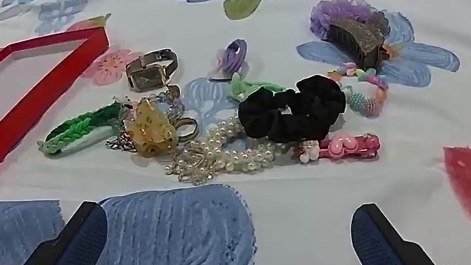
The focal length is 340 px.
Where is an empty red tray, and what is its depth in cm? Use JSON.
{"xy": [31, 114], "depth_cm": 30.3}
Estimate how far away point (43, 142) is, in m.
0.270
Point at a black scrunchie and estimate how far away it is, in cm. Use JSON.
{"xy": [292, 114], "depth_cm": 24.0}
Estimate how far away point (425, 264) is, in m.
0.073
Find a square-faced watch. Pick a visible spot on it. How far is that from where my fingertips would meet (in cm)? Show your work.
Where the fingertips would meet: pixel (229, 206), depth ≈ 12.9 cm
Square-faced watch: pixel (150, 71), depth ≈ 33.0 cm
Forward = object depth - fingertip depth = 33.0 - 12.9 = 20.1 cm
Right of the fingertips ≈ -7.6 cm
Down from the fingertips ≈ -7.7 cm
Total distance = sqrt(forward^2 + right^2 + down^2) = sqrt(20.1^2 + (-7.6)^2 + (-7.7)^2) = 22.8 cm
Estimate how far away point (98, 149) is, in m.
0.270
